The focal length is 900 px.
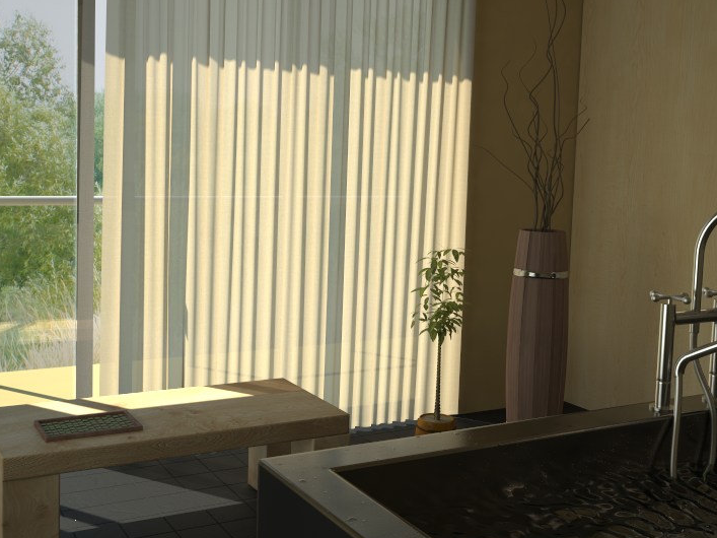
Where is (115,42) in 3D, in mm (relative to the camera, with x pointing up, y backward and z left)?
(868, -3361, 932)

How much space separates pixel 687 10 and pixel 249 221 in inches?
84.7

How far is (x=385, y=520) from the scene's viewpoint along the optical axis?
52.0 inches

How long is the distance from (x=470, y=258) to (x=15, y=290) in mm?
2108

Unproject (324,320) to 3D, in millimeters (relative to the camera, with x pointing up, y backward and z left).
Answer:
(-225, -3979, 154)

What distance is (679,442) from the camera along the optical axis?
1.95 m

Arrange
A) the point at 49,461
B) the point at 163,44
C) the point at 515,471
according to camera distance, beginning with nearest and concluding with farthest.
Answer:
the point at 515,471 → the point at 49,461 → the point at 163,44

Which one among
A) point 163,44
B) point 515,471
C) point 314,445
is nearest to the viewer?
point 515,471

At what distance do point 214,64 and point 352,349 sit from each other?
4.61ft

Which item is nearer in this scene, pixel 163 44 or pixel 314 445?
pixel 314 445

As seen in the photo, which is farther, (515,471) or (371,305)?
(371,305)

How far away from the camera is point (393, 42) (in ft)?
13.1

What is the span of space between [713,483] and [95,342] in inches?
102

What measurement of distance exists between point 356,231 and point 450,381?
0.92 meters

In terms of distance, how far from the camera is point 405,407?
426 cm

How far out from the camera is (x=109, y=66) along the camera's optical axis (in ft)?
11.0

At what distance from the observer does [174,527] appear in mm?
3042

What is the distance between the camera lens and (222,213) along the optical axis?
3692 millimetres

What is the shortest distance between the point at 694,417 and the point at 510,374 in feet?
5.86

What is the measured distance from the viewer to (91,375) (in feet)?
12.1

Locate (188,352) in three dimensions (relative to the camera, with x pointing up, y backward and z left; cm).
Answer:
(-34, -369, 70)

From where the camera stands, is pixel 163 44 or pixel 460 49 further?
pixel 460 49

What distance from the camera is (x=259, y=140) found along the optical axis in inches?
146
